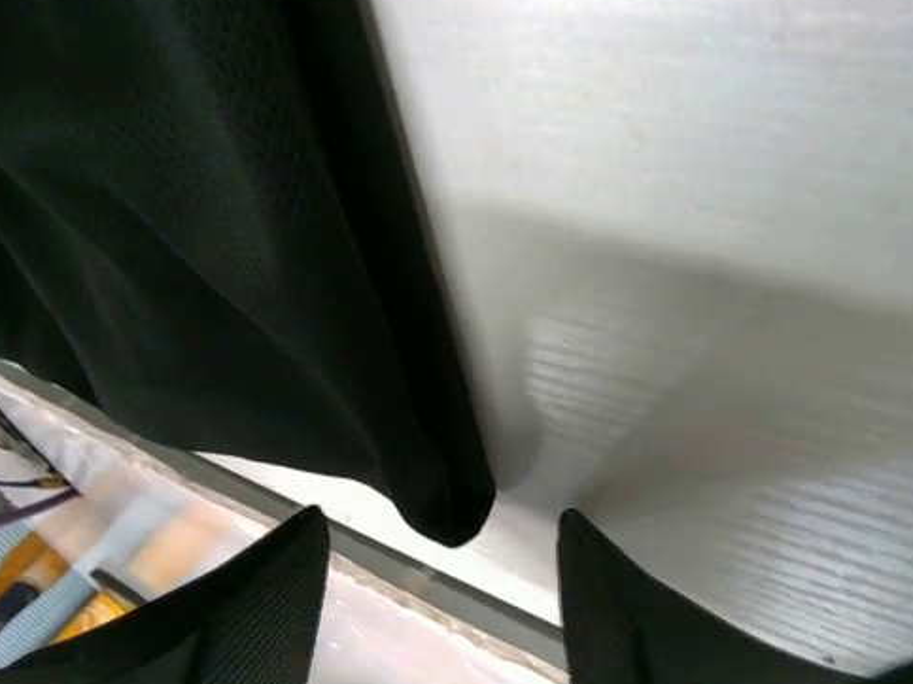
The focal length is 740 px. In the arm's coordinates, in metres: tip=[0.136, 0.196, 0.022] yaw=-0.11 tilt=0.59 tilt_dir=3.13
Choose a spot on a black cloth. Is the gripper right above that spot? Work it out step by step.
Black cloth: at (138, 178)
Going straight down, the gripper lands at: (442, 518)
Error right in the image ≈ -0.050 m
Error up in the image ≈ 0.063 m
Image right, in the arm's axes = (cos(yaw), sin(yaw)) = (cos(-0.11), sin(-0.11)) = (0.994, -0.110)
Image up, in the arm's axes = (-sin(yaw), cos(yaw)) = (0.110, 0.994)
Move = error right × image right + error up × image up = -0.050 × (0.994, -0.110) + 0.063 × (0.110, 0.994) = (-0.043, 0.068) m
Goal = tip + move = (0.136, 0.196) + (-0.043, 0.068) = (0.093, 0.264) m
Length of the move = √((-0.043)² + 0.068²) = 0.080 m
Lined up (within 0.02 m)? 0.080 ≥ 0.02, so no
